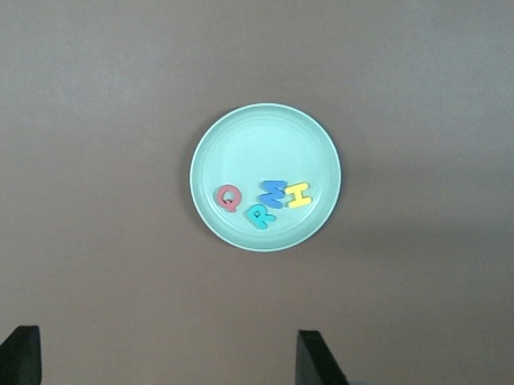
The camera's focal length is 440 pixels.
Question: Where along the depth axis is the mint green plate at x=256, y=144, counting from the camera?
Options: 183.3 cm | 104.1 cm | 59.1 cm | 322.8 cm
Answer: 59.1 cm

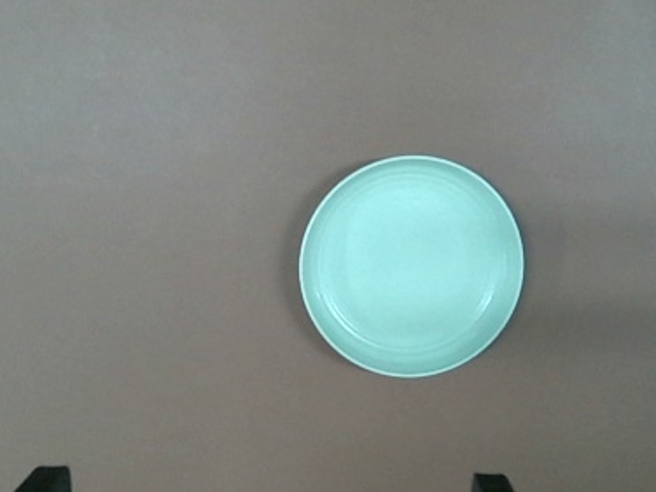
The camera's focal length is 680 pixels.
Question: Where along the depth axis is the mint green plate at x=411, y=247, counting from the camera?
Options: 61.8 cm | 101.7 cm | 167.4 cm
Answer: 61.8 cm

